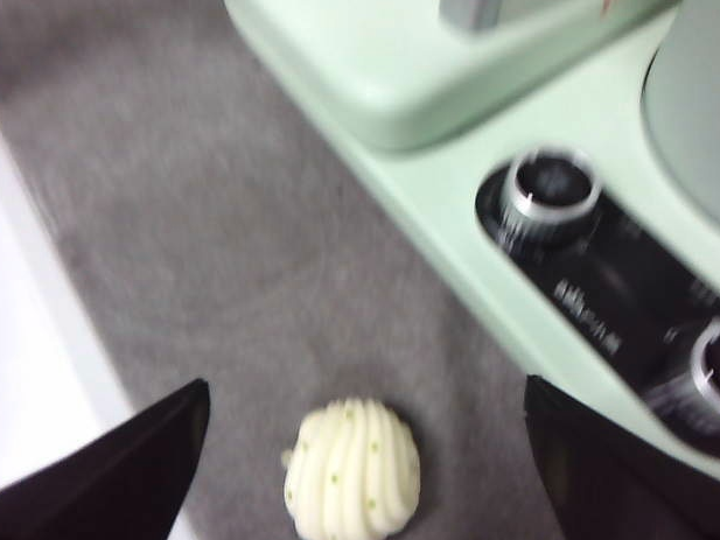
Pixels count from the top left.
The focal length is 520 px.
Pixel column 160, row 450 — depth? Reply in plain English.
Estimated at 9.8 cm.
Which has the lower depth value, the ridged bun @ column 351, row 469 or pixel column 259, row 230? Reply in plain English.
The ridged bun @ column 351, row 469 is in front.
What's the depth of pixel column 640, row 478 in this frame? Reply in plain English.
Around 7.8 cm.
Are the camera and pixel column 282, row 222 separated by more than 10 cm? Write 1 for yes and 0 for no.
1
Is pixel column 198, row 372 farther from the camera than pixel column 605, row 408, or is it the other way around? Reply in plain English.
Looks like pixel column 198, row 372.
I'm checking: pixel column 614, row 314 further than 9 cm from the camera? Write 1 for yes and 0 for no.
1
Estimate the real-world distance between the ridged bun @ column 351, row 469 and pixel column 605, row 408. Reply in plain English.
The distance is about 9.2 cm.
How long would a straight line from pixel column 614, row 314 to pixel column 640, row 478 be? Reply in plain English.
I get 11.8 cm.
